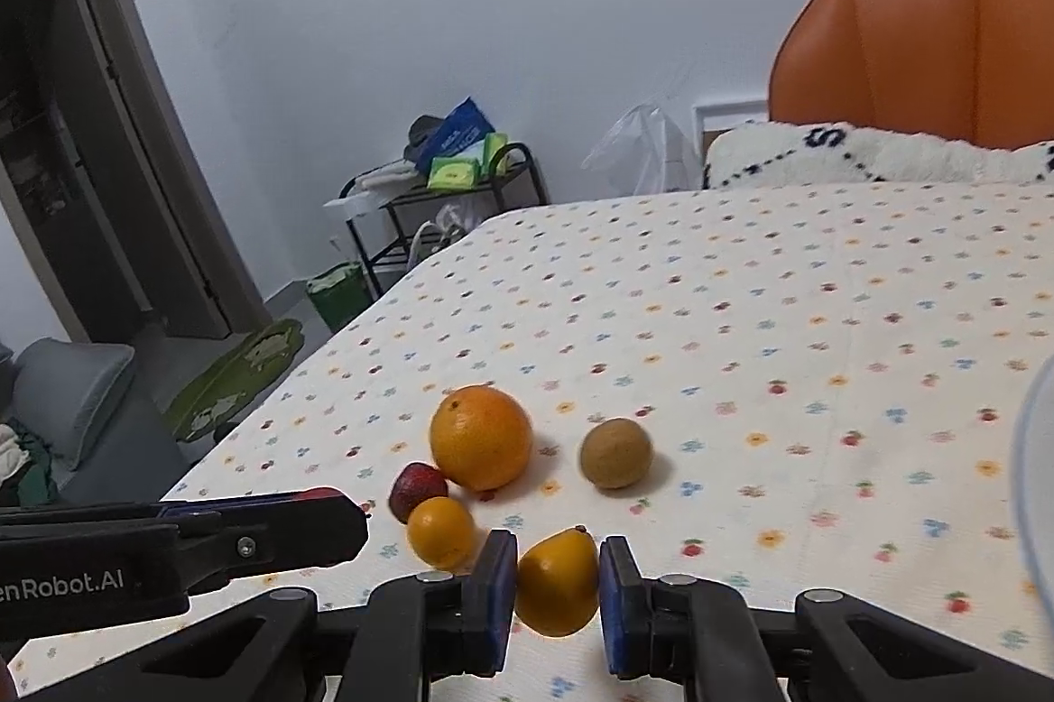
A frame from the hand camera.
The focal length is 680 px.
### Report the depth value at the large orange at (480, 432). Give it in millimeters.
252 millimeters.

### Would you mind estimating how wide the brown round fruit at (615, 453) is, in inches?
1.1 inches.

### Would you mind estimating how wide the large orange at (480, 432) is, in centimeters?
4.1 centimeters.

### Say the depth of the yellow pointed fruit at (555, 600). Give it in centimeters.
13.2 centimeters.

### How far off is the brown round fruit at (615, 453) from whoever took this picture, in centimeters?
23.8 centimeters.

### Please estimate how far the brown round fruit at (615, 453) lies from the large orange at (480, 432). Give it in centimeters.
5.2 centimeters.

